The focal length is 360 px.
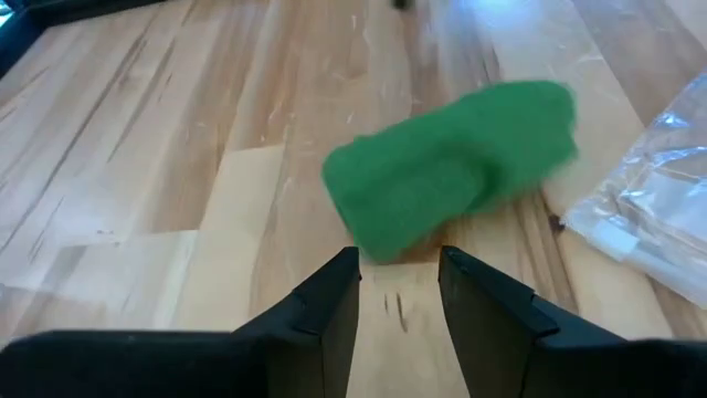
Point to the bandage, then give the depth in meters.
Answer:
(453, 166), 0.141 meters

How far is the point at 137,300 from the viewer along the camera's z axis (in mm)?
168

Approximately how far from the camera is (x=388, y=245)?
0.14 metres

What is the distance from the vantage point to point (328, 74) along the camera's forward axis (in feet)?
0.78

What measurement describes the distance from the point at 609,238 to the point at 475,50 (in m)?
0.14

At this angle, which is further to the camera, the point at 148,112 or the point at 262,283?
the point at 148,112

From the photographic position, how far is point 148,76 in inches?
11.30

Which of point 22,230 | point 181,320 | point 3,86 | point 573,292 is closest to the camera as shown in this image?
point 573,292

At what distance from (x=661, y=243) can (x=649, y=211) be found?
15mm

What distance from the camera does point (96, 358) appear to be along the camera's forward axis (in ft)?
0.12

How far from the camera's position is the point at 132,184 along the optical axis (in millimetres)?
218

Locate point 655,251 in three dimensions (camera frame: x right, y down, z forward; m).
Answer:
(0.113, 0.018, 0.133)

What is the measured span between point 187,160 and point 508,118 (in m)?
0.18

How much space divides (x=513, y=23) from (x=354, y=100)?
0.12 meters

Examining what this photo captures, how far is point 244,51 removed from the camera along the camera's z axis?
0.905 ft

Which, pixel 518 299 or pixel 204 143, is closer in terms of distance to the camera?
pixel 518 299

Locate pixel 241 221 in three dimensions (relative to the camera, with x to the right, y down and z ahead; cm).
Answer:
(-5.9, 1.0, 18.4)

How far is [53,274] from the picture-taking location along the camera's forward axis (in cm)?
18.8
